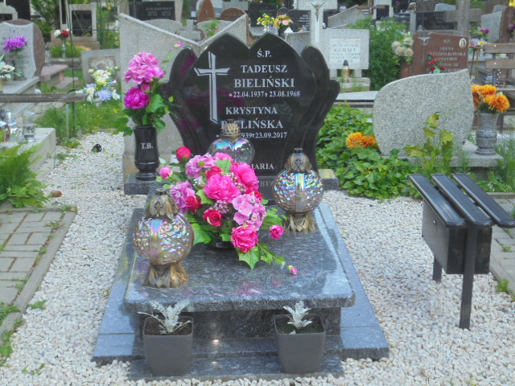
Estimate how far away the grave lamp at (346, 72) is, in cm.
800.0
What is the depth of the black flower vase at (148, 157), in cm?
431.9
